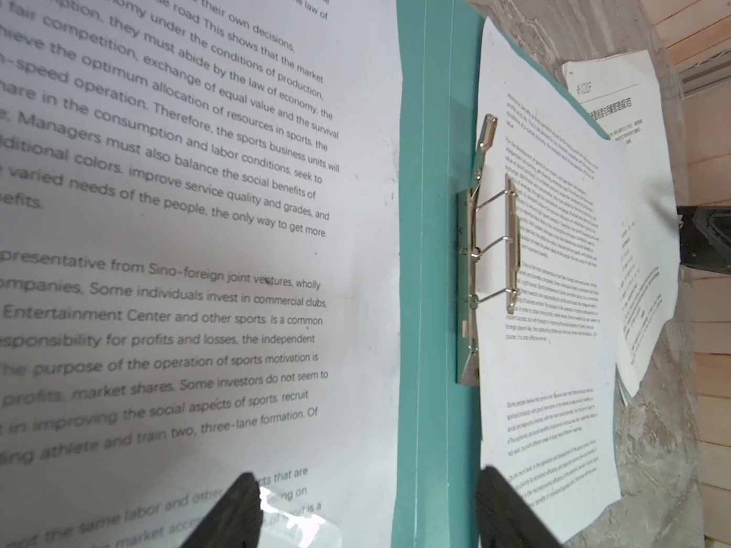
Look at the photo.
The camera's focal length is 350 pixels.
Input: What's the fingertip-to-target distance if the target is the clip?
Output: 5.0 in
